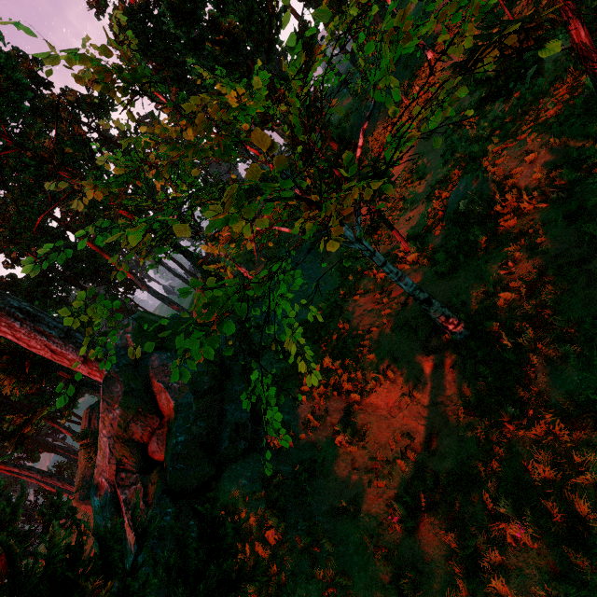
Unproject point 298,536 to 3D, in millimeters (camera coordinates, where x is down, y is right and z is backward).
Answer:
(4691, 9, -5875)

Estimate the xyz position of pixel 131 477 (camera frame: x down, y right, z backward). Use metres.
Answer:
(4.93, -4.59, -8.23)

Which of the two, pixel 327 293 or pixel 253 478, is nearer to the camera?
pixel 253 478

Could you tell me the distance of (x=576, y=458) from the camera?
11.6 feet

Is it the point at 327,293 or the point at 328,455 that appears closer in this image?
the point at 328,455

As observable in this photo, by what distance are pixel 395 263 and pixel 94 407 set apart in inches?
827

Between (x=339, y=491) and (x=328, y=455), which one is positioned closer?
(x=339, y=491)

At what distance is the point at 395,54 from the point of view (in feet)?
13.2

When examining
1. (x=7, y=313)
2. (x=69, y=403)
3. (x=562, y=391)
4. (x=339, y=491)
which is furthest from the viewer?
(x=69, y=403)

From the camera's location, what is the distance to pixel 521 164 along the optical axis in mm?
6996

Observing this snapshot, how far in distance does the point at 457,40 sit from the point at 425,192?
37.9ft

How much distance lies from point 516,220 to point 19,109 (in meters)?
26.2

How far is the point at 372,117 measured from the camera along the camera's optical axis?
24.7 meters

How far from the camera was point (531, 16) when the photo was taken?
14.6 feet

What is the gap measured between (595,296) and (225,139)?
5383 millimetres

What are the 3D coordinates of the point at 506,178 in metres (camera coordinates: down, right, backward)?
(-2.97, 5.15, -7.41)

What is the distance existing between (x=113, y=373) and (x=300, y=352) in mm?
6045

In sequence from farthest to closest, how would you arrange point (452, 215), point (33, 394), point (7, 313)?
point (33, 394)
point (7, 313)
point (452, 215)

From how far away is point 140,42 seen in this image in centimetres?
3391

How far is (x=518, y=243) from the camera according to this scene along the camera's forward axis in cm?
614

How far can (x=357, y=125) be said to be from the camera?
2577 centimetres

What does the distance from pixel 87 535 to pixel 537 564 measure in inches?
822

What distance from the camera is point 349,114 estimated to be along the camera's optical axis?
28.3 meters
